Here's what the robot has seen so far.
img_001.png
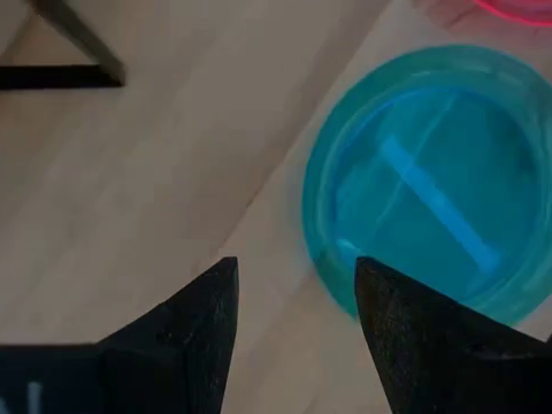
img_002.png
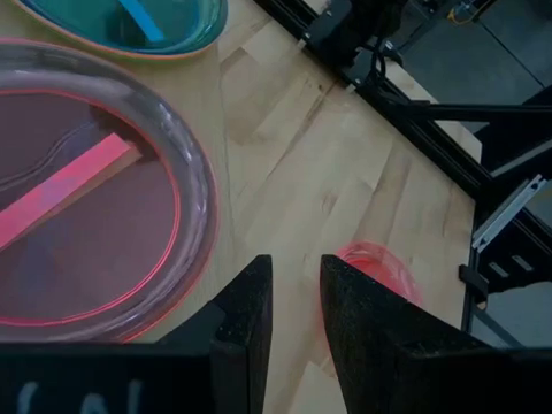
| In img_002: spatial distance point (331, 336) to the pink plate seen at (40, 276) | 12.7 centimetres |
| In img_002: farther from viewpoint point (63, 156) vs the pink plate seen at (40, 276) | point (63, 156) |
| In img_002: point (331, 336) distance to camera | 9.3 centimetres |
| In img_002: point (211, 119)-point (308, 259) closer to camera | point (211, 119) |
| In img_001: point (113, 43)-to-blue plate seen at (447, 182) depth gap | 3.0 centimetres |
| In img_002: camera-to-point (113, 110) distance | 20.3 centimetres |
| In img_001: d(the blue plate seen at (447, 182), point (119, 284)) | 18.7 centimetres |
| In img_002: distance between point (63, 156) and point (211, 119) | 9.4 centimetres |
